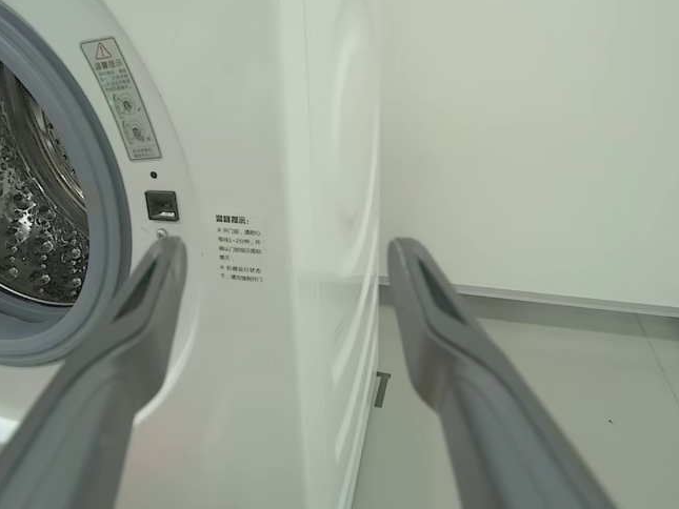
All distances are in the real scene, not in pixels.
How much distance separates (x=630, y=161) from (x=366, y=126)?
49.8cm

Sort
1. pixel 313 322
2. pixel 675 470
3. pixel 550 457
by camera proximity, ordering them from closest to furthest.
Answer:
pixel 550 457, pixel 313 322, pixel 675 470

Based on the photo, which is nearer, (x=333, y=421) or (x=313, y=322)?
(x=313, y=322)

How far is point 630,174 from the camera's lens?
836mm

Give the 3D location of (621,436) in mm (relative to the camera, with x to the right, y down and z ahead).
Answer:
(384, 249, 789)

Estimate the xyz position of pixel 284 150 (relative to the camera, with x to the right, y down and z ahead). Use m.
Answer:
(-0.030, -0.057, 0.280)

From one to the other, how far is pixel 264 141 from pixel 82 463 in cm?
23.4

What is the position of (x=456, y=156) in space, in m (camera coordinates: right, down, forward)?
(0.189, -0.162, 0.871)

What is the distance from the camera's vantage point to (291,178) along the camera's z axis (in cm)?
29.0

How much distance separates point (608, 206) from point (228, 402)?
0.726 metres

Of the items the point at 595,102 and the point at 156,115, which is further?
the point at 595,102

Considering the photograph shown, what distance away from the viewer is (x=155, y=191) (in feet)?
1.053

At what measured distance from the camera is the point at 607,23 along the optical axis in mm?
735

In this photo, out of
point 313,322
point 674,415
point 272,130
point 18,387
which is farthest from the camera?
point 674,415

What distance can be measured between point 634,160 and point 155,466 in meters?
0.778

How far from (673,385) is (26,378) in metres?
0.905

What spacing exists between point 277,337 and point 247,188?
102mm

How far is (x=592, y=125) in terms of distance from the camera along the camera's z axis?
809 millimetres

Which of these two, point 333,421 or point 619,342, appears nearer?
point 333,421

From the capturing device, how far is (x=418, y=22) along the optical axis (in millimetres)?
776

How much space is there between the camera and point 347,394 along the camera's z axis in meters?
0.564

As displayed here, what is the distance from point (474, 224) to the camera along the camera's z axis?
36.50 inches

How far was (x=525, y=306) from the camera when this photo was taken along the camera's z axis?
107.8 cm
